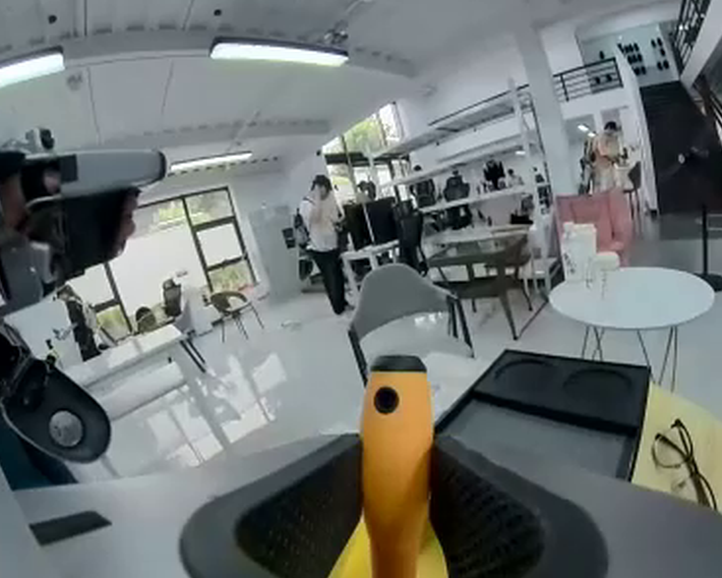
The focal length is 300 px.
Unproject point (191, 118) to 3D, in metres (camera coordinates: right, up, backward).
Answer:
(-2.201, 2.153, -3.333)

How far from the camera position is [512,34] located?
7.573 ft

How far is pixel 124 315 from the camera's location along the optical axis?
5.053 m

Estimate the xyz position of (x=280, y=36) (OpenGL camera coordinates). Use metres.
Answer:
(-0.797, 2.304, -2.259)

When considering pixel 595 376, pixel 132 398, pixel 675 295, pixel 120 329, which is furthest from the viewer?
pixel 120 329

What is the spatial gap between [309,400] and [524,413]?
7.128ft

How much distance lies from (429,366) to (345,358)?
7.604ft

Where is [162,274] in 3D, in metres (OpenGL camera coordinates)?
(-3.870, 0.291, -5.363)

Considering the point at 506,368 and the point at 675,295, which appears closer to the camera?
the point at 506,368

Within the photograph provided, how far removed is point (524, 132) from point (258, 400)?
328.9 centimetres

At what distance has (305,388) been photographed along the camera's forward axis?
2.441m

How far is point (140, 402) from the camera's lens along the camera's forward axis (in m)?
1.259

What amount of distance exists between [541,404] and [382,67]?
385.7 centimetres

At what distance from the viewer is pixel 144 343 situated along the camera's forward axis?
141.4 cm

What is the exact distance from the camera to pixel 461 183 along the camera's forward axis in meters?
4.386

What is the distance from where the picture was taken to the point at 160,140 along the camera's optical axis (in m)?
3.398

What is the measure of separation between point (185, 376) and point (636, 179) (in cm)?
538.6

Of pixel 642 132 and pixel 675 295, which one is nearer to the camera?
pixel 675 295

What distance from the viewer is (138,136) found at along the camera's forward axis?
3209 mm

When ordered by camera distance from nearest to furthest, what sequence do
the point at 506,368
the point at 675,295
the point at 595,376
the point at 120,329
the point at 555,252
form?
1. the point at 595,376
2. the point at 506,368
3. the point at 675,295
4. the point at 555,252
5. the point at 120,329

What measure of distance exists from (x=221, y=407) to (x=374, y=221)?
2368 mm

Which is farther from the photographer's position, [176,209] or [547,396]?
[176,209]

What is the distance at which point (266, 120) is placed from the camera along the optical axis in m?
4.173
